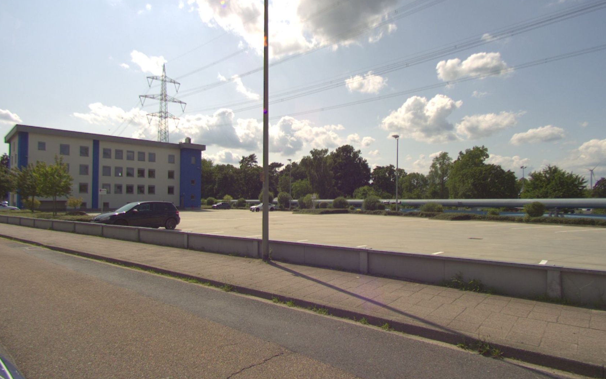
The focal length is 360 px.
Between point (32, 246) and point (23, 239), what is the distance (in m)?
2.43

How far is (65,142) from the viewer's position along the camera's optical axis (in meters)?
58.4

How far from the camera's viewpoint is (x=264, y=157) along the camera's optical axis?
8.27 meters

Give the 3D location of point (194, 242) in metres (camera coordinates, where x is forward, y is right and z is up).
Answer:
(10.48, -3.16, -1.51)

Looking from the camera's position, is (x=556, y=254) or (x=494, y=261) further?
(x=556, y=254)

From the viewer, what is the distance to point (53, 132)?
5676cm

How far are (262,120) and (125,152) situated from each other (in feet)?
214

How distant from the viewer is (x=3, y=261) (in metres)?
9.20

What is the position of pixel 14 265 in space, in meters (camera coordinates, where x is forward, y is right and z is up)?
(8.40, -6.82, -1.75)

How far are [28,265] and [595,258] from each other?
1446 centimetres

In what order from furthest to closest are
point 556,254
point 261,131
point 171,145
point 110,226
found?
point 171,145 > point 110,226 > point 556,254 > point 261,131

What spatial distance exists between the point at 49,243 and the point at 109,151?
56.8 metres

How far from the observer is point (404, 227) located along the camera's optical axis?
2250 cm

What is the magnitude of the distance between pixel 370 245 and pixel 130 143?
208 ft

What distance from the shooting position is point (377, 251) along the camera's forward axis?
11014 millimetres

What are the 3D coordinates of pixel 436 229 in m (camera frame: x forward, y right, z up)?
(21.79, 7.93, -2.29)

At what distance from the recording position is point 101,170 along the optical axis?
6219cm

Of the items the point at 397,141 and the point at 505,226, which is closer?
the point at 505,226

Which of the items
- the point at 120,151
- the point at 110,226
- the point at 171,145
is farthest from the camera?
the point at 171,145

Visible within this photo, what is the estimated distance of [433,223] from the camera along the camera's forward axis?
2769cm

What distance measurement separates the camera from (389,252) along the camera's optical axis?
10.9 m

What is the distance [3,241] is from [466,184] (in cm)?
8025

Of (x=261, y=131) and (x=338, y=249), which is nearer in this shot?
(x=261, y=131)
